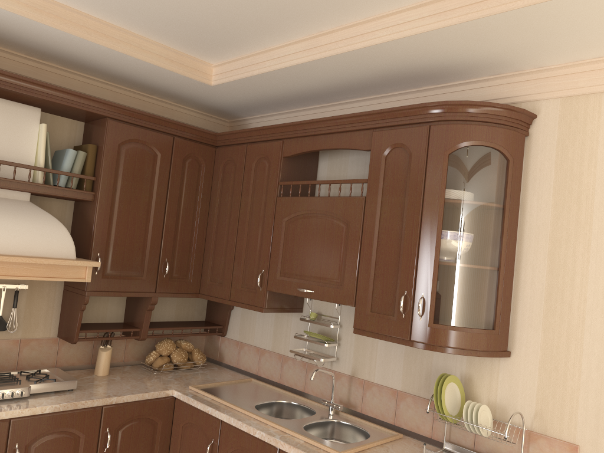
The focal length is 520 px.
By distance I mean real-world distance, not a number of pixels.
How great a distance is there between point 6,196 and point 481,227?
7.26 ft

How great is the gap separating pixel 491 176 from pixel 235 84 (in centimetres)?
144

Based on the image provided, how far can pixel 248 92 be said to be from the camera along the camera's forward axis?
2951 mm

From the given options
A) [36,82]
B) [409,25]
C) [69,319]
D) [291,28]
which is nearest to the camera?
[409,25]

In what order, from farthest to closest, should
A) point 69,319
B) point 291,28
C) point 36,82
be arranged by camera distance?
point 69,319 > point 36,82 > point 291,28

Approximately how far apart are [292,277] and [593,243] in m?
1.37

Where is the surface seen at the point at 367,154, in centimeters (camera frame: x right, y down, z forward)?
(35, -39, 282)

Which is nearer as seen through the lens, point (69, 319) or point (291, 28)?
point (291, 28)

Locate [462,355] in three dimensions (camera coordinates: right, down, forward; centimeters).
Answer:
(71, 57, 232)

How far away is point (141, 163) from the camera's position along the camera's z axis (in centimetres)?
292

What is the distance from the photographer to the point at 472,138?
2.13 metres

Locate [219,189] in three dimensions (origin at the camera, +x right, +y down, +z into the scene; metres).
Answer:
(-0.51, -0.23, 3.21)

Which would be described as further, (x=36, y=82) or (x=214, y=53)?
(x=214, y=53)

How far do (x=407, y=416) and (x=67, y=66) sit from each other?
8.26 feet

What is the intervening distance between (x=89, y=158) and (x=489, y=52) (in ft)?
6.65

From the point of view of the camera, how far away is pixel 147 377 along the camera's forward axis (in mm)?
2984

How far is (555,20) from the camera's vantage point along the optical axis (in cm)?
177

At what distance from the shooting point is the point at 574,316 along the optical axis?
6.64ft

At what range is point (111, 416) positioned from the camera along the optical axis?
2531 millimetres

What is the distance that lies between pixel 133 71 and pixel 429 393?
2217mm

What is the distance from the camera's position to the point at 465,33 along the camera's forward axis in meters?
1.93

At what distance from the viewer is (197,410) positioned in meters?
2.63
